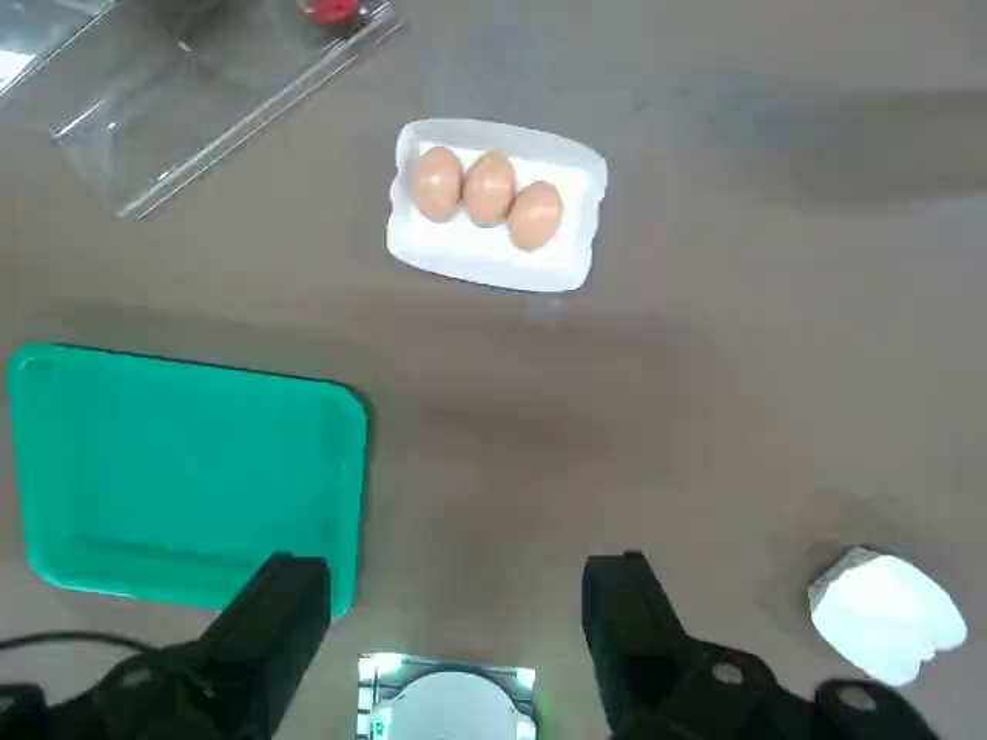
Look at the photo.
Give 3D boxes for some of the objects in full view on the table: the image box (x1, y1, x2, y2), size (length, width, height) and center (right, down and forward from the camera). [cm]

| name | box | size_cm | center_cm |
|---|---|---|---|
| white foam tray | [387, 119, 608, 293] | [17.4, 12.8, 2.1] | [0.1, -13.8, 50.5] |
| green plastic tray | [8, 345, 367, 617] | [33.7, 26.3, 1.9] | [-29.8, 11.7, 59.3] |

